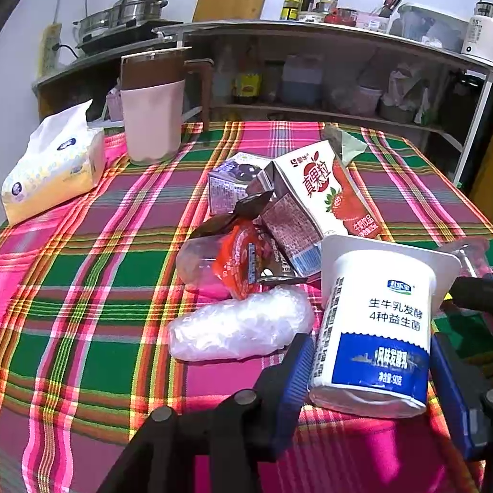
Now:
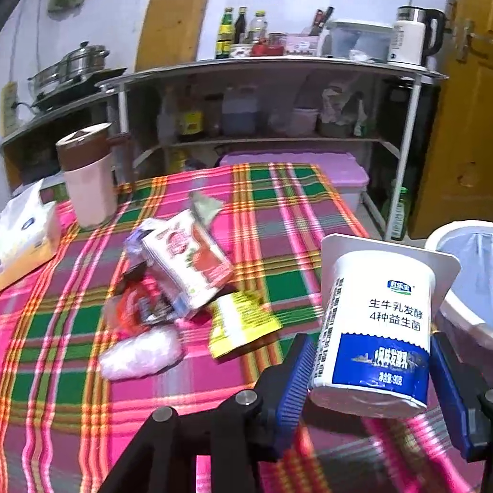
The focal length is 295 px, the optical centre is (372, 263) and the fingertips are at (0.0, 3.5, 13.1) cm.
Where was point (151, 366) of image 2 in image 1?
[268, 343]
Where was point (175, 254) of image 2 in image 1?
[312, 191]
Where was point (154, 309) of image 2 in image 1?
[268, 261]
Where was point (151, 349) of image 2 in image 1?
[271, 318]
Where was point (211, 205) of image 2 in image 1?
[351, 144]
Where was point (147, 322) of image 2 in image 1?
[263, 278]
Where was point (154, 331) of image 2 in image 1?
[278, 292]
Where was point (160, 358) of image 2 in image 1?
[285, 333]
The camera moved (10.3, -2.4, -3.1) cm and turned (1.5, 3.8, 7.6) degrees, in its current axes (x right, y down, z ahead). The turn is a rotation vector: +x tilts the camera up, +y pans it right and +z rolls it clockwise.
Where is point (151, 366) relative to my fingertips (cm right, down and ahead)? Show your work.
Match in image 1: (268, 343)
Lens distortion: too large to triangulate
Depth by eye ≈ 15.3 cm
Right of the camera ≈ -15.4 cm
Down from the camera ≈ 7.2 cm
Offset = (right, down, depth) - fingertips = (-15.4, 7.2, 15.3) - (0.0, 3.5, 13.1) = (-15.4, 3.7, 2.2) cm
Between the fingers? no
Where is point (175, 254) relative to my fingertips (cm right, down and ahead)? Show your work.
Match in image 1: (312, 191)
Lens distortion: too large to triangulate
Depth by eye ≈ 19.1 cm
Right of the camera ≈ -15.3 cm
Down from the camera ≈ -0.7 cm
Offset = (right, down, depth) - fingertips = (-15.3, -0.7, 19.1) - (0.0, 3.5, 13.1) = (-15.3, -4.2, 6.0) cm
Between the fingers? no
